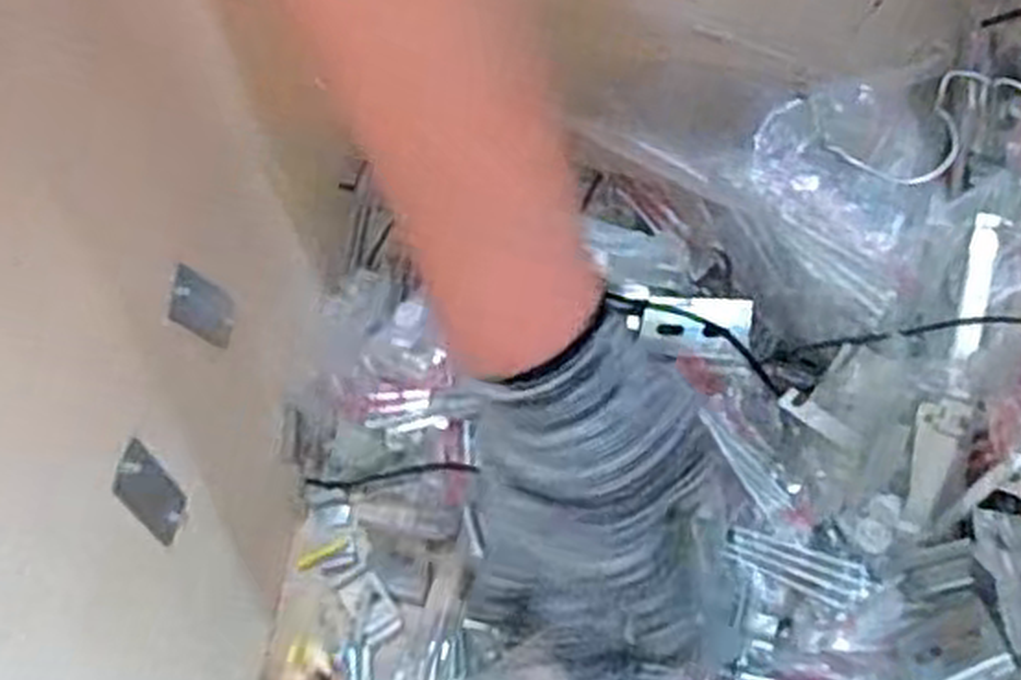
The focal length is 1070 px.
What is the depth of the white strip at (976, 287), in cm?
42.2
